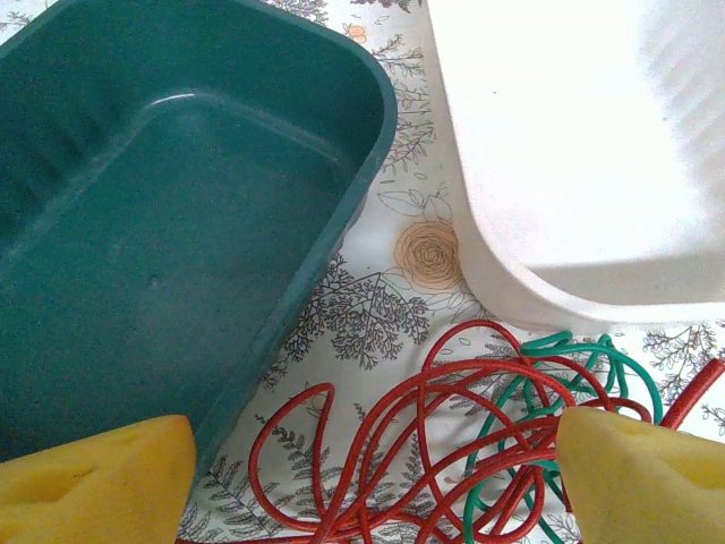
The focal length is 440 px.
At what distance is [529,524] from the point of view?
153mm

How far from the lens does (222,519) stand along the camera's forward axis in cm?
17.4

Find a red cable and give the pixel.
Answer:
(499, 365)

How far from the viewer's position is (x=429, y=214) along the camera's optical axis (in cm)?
23.2

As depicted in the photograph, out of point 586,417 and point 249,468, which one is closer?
point 586,417

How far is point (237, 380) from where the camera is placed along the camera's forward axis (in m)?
0.129

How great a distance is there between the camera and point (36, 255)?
211mm

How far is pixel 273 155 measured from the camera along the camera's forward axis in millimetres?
238

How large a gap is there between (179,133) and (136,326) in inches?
4.34

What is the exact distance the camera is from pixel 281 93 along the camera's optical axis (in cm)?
22.6

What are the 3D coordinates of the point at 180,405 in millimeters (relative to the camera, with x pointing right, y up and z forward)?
(-79, -57, 188)

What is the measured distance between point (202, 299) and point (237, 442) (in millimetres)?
66

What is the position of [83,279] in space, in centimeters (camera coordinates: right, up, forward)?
(-13.4, -0.3, 20.8)

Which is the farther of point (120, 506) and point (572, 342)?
point (572, 342)

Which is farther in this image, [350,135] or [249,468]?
[350,135]

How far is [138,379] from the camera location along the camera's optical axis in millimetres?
191

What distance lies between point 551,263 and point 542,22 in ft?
0.578

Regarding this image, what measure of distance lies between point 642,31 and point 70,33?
31.7 centimetres
